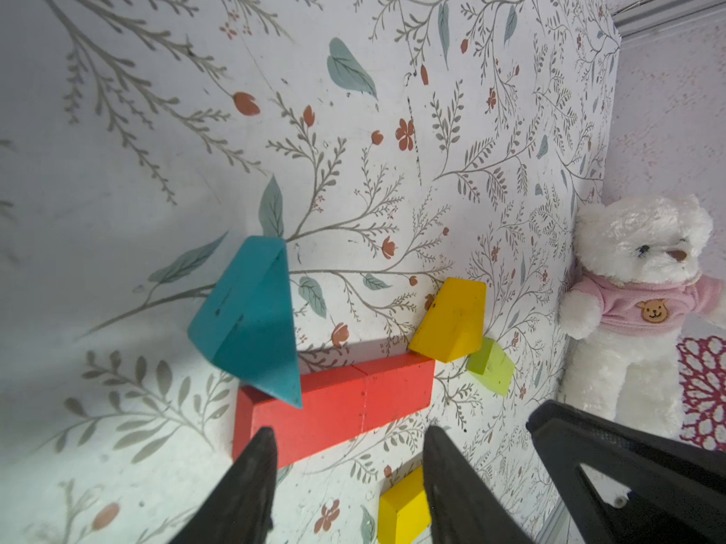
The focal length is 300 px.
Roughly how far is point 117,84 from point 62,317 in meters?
0.064

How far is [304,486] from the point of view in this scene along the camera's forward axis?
0.493ft

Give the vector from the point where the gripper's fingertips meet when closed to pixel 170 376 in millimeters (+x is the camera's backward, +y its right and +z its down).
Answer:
(-9, -64, -16)

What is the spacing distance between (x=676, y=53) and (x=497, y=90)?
475mm

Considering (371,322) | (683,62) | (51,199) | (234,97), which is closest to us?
(51,199)

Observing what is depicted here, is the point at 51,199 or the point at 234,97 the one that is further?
the point at 234,97

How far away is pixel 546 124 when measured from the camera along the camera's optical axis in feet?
0.992

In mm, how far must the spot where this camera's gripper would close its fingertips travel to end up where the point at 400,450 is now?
125

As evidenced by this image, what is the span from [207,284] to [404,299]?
0.368 ft

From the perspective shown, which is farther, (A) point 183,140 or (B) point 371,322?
(B) point 371,322

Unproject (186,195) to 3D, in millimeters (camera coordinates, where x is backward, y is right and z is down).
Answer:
(-101, -59, -24)

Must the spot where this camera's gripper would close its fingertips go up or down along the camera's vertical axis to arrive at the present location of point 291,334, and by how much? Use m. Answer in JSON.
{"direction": "up", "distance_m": 0.031}

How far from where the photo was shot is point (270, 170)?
4.68 inches

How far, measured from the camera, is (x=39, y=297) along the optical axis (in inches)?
3.15

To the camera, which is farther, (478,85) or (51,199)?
(478,85)

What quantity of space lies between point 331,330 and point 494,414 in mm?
233

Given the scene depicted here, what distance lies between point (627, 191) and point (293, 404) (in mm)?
647

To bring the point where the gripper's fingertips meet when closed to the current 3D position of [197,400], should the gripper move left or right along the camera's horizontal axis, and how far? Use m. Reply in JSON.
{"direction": "left", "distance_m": 0.059}

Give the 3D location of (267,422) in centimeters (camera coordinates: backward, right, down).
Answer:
(-11.5, -3.7, 5.3)

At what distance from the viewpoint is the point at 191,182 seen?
0.101 metres

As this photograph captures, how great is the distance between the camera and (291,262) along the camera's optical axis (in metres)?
0.130

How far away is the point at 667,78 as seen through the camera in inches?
18.82

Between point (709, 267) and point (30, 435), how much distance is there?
717 mm

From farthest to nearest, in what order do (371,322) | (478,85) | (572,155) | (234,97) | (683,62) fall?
(683,62)
(572,155)
(478,85)
(371,322)
(234,97)

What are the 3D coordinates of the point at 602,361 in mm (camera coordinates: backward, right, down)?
(-421, 323, 113)

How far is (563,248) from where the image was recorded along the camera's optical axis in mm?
390

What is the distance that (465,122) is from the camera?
0.207m
